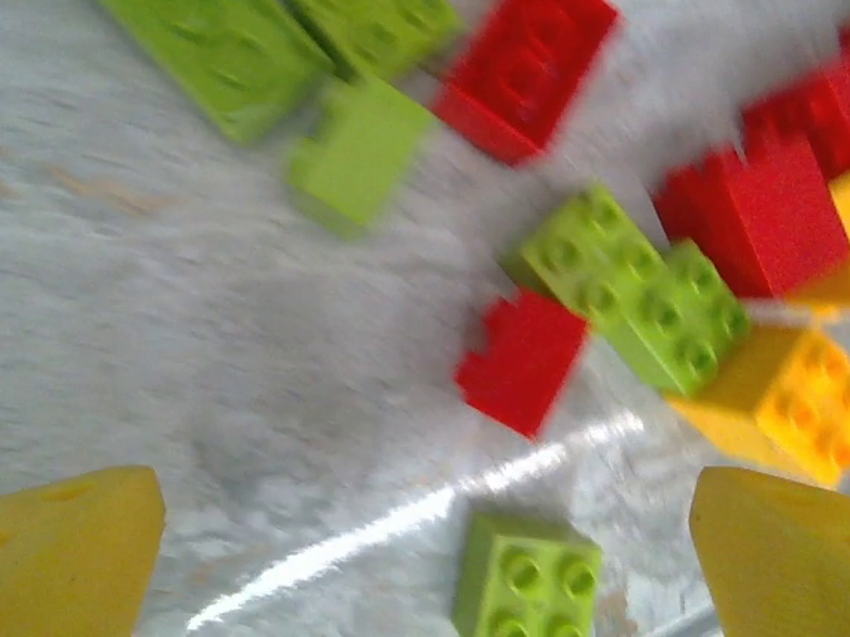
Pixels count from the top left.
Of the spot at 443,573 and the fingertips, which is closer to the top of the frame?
The fingertips are nearer the top of the frame than the spot at 443,573.
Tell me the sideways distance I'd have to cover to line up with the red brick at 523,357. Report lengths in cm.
Close to 2.3 cm to the right.
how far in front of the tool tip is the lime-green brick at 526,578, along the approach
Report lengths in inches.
It's 1.3 in.
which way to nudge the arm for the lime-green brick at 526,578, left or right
My answer: right.
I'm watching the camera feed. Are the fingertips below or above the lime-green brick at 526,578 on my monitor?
In the image, the fingertips are above the lime-green brick at 526,578.
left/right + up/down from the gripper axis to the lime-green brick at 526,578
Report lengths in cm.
The gripper should go 2.6 cm to the right and 6.2 cm down.
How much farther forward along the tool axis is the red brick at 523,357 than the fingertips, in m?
Roughly 0.050 m.
